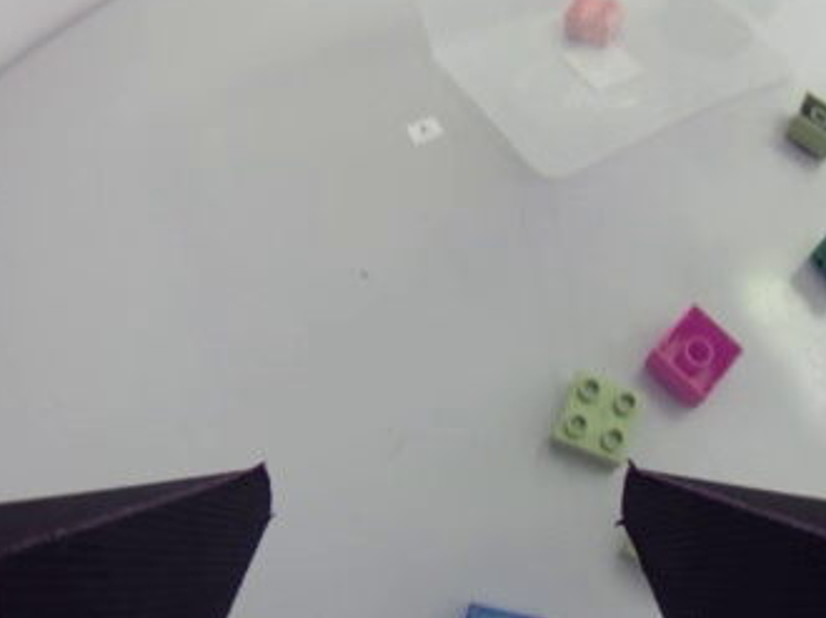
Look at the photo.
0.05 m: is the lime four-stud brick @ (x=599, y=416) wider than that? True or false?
False

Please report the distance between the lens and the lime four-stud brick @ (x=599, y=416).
Relative to the camera, the lime four-stud brick @ (x=599, y=416) sits at a depth of 22.5 cm.

